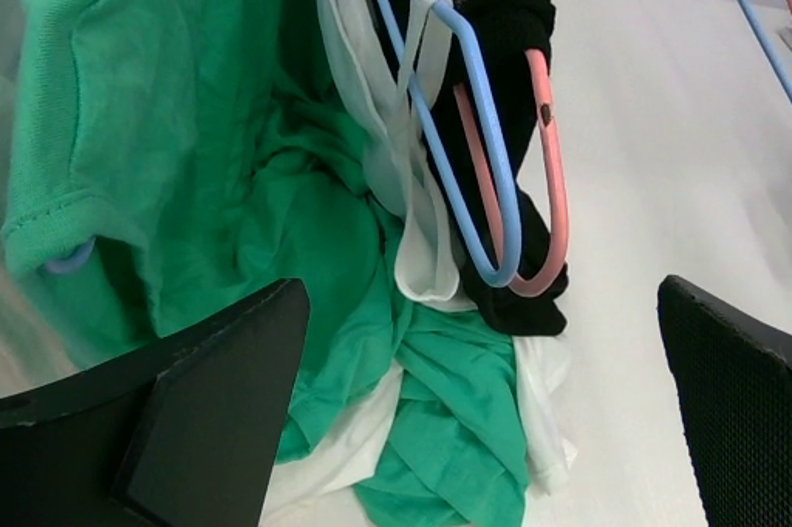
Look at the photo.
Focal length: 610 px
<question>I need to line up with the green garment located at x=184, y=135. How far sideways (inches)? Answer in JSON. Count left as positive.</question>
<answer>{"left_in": 4.5}</answer>
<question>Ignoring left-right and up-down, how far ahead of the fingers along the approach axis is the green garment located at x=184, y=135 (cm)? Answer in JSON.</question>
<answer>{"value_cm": 9.4}</answer>
